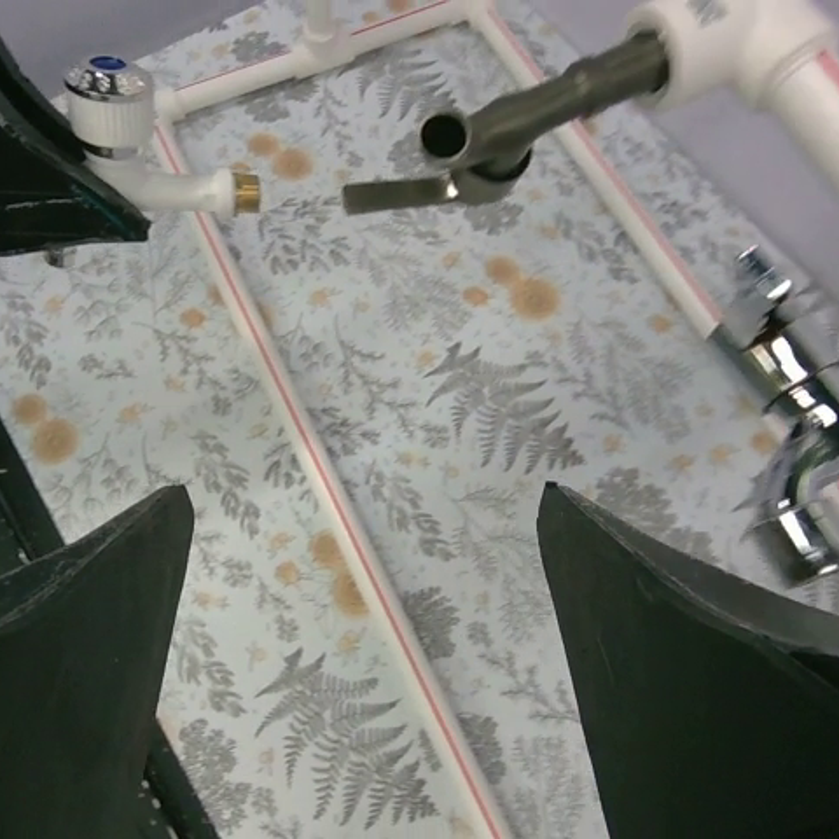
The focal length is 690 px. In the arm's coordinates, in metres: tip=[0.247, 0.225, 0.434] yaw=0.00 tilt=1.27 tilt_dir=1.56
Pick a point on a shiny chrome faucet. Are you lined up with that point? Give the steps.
Shiny chrome faucet: pixel (808, 404)
Spot straight below the gripper: (350, 644)
Error right in the picture: about 0.127 m
Error up in the picture: about 0.036 m
Picture right, in the arm's axes = (cos(yaw), sin(yaw)) = (cos(0.00), sin(0.00)) = (1.000, 0.000)
Picture up, in the arm's axes = (-sin(yaw), cos(yaw)) = (0.000, 1.000)
Move = error right * picture right + error up * picture up = 0.127 * (1.000, 0.000) + 0.036 * (0.000, 1.000) = (0.127, 0.036) m
New position = tip + move = (0.247, 0.225) + (0.127, 0.036) = (0.374, 0.261) m
Distance to move = sqrt(0.127^2 + 0.036^2) = 0.132 m
Lined up (within 0.02 m)? 0.132 >= 0.02, so no
